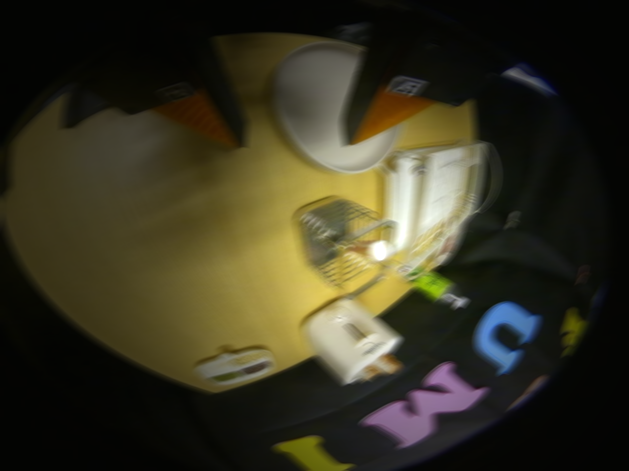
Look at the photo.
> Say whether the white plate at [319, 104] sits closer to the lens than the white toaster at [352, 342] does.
yes
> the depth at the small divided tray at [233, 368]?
around 321 millimeters
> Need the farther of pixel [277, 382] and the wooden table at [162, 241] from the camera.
pixel [277, 382]
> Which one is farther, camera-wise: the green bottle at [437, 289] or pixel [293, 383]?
pixel [293, 383]
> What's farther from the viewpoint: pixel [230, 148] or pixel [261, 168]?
pixel [261, 168]
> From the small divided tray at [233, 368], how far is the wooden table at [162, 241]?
around 329 millimeters
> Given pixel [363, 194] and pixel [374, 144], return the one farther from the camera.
pixel [363, 194]
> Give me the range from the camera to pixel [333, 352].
around 311 millimeters
